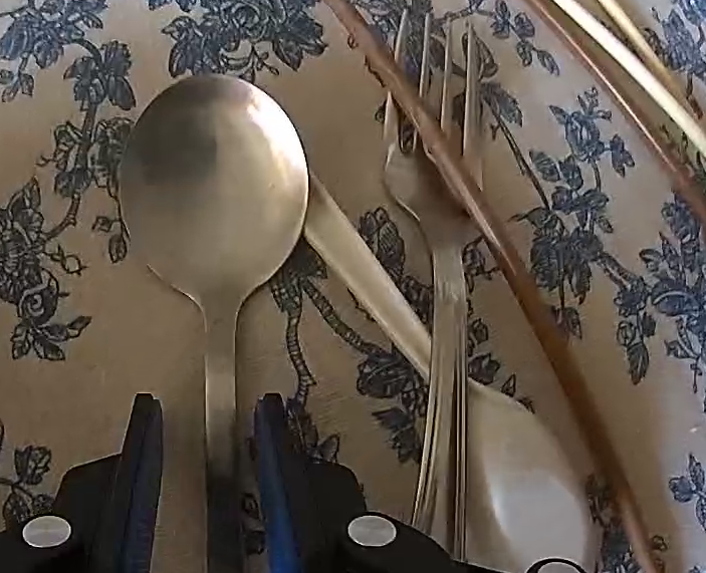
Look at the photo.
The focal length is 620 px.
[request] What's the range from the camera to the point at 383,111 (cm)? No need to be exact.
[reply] 16 cm
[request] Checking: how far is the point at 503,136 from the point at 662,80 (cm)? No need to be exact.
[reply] 7 cm
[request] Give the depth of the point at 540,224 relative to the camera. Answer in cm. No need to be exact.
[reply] 16 cm
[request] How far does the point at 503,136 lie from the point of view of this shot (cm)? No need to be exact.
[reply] 16 cm
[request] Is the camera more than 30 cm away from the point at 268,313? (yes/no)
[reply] No
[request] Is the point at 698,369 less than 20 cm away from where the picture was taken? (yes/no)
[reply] Yes
